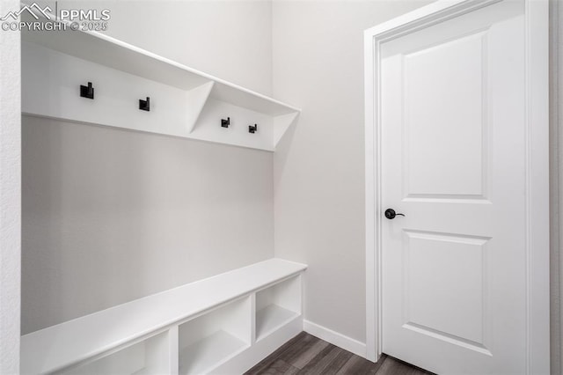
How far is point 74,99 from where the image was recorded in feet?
3.74

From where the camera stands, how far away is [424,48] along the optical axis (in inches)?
57.9

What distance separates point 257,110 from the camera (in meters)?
1.92

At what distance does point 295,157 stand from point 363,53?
2.62 ft

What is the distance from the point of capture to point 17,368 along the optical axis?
723 mm

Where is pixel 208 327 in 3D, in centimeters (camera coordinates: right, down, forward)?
(-45, 85, 162)

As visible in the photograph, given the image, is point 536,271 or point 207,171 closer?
point 536,271

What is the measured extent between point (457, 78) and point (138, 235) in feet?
5.97

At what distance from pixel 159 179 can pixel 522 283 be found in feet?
6.05

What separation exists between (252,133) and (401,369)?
5.67ft

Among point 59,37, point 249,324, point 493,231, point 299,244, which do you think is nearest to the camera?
point 59,37

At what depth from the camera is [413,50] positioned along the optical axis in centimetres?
151

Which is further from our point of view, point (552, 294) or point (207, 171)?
point (207, 171)

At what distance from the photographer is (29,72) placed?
102 centimetres

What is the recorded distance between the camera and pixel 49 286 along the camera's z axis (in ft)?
3.62

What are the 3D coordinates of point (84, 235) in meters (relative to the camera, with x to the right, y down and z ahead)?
(-0.89, 0.21, 1.20)

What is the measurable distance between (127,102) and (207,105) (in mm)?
450

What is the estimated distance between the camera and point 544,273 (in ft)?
3.67

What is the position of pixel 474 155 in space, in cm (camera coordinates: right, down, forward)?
(96, -16, 133)

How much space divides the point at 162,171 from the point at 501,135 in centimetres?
171

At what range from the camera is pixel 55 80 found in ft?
3.57

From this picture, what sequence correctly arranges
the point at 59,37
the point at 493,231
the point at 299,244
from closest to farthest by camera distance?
1. the point at 59,37
2. the point at 493,231
3. the point at 299,244

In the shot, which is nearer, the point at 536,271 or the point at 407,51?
the point at 536,271
